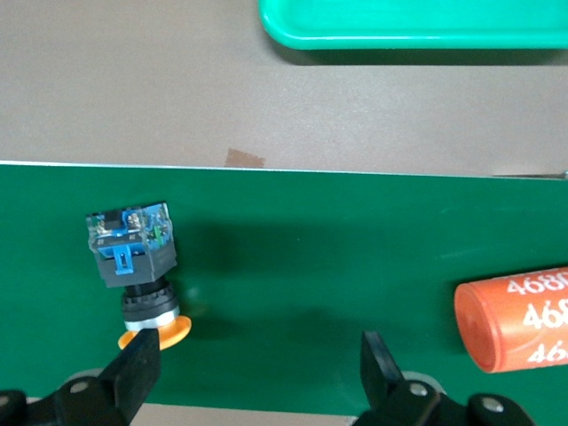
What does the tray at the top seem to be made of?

It seems to be made of smooth, glossy plastic.

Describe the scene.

A green surface holds a push-button switch with a clear-and-blue housing on the left and an orange cylinder with white numbers on the right. A green tray sits on a greyish surface at the top. Two black gripper fingers reach in from the bottom edge.

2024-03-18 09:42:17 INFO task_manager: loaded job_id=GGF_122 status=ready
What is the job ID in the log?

GGF_122

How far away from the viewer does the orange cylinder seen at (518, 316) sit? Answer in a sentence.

That's 6.7 inches.

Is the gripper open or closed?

Open

